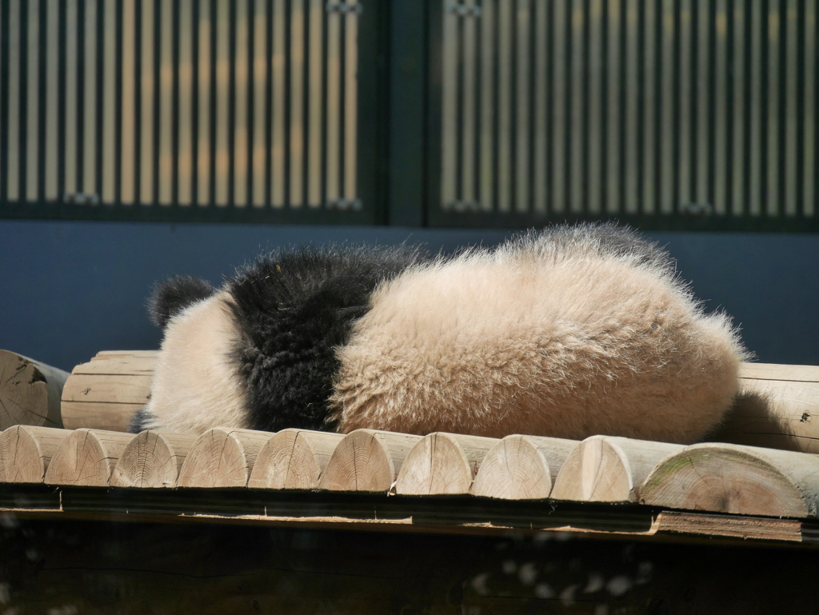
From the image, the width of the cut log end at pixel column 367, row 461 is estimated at ten centimetres.
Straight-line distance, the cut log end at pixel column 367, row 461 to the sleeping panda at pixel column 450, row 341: twenty-seven centimetres.
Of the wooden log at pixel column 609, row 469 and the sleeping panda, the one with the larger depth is the sleeping panda.
